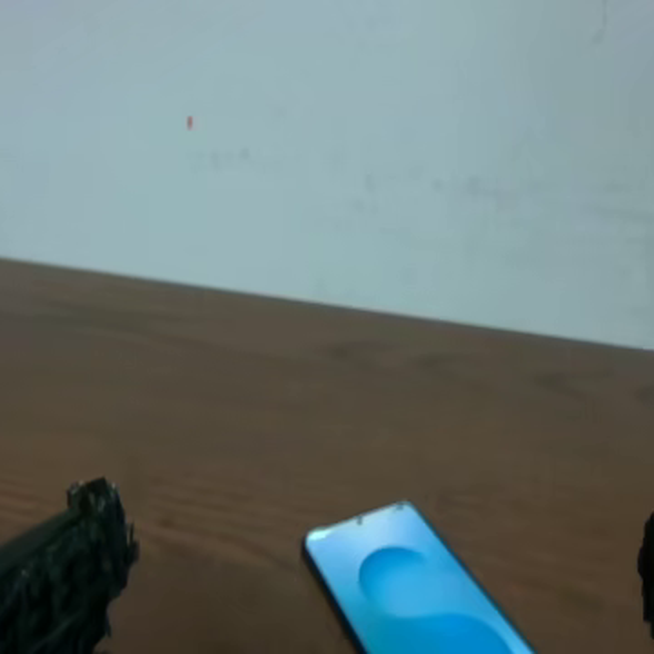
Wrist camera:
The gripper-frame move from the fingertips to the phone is 16 mm to the right, 189 mm down and 137 mm forward.
